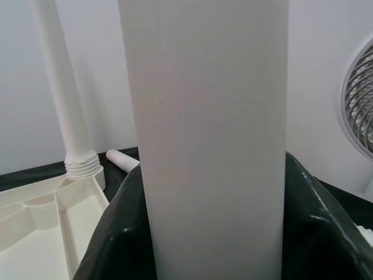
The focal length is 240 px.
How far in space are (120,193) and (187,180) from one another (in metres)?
0.022

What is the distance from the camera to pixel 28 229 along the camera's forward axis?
288mm

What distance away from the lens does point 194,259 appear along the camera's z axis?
0.192 feet

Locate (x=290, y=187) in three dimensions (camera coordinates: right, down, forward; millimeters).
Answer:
(27, 13, 62)

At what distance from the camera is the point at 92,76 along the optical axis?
51.1 centimetres

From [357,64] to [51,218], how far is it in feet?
1.494

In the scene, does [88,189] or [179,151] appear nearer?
[179,151]

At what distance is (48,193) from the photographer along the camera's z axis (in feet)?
1.048

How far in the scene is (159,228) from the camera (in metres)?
0.059

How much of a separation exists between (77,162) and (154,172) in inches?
13.26

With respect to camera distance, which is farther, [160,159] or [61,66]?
[61,66]

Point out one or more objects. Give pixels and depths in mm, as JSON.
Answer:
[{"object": "leg", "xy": [212, 134], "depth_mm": 54}]

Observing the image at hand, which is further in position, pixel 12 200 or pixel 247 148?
pixel 12 200

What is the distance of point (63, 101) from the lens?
33.4cm

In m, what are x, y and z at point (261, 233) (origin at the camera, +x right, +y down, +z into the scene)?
(0.018, 0.024, 0.057)

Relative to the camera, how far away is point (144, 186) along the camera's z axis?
0.195ft

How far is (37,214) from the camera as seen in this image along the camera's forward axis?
29.5 centimetres
